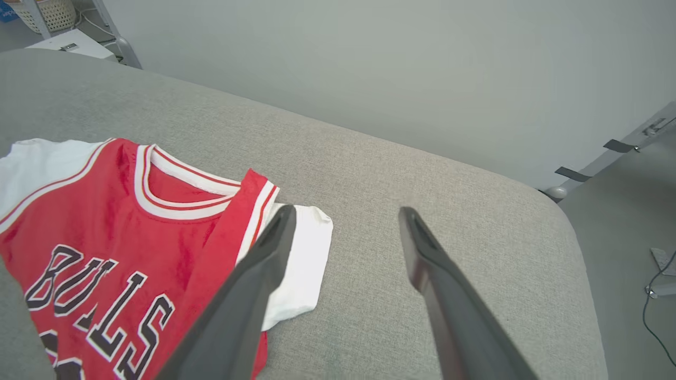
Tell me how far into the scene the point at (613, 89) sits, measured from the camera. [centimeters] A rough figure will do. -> ~39 cm
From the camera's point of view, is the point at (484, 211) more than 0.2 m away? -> Yes
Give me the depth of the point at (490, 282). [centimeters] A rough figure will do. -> ~29 cm
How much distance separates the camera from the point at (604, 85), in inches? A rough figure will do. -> ~15 in
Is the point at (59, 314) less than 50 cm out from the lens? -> Yes
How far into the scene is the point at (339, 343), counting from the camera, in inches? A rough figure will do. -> ~9 in
